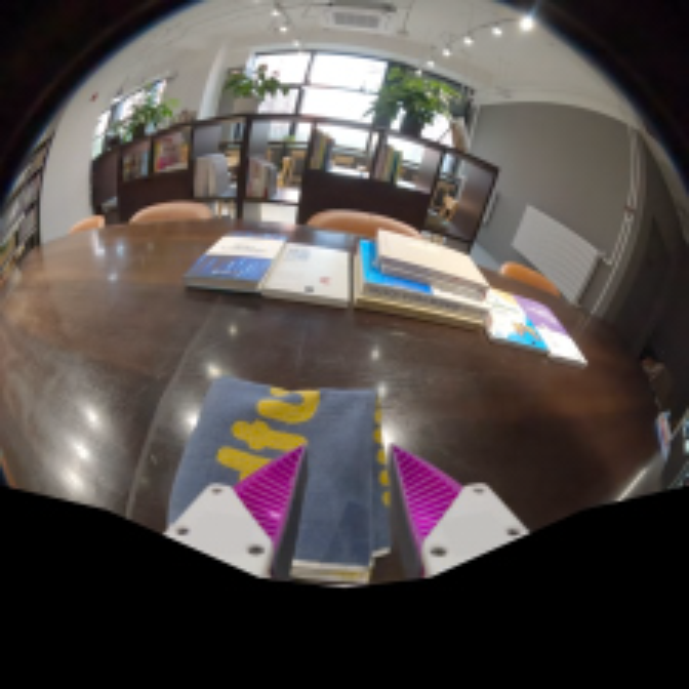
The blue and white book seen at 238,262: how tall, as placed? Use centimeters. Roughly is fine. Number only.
3
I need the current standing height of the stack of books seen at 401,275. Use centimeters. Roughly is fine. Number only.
9
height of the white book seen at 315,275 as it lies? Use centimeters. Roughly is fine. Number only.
2
